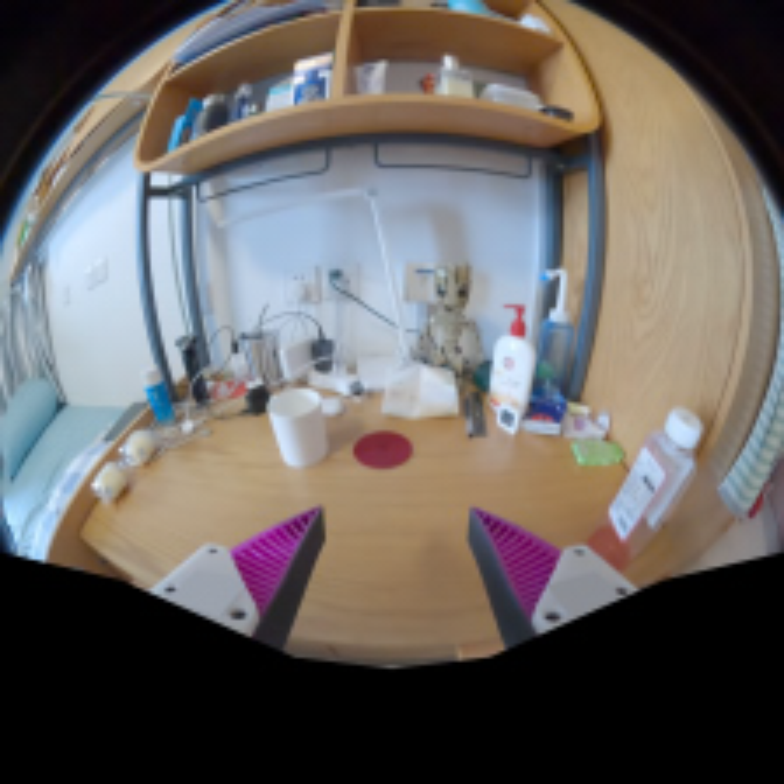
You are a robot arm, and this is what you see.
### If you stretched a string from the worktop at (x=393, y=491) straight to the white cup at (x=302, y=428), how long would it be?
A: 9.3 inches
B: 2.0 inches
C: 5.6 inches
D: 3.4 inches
C: 5.6 inches

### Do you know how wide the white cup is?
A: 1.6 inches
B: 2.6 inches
B: 2.6 inches

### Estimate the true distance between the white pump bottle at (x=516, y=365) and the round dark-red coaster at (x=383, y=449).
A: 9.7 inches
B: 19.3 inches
A: 9.7 inches

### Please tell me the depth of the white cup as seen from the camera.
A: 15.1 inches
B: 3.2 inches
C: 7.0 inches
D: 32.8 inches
A: 15.1 inches

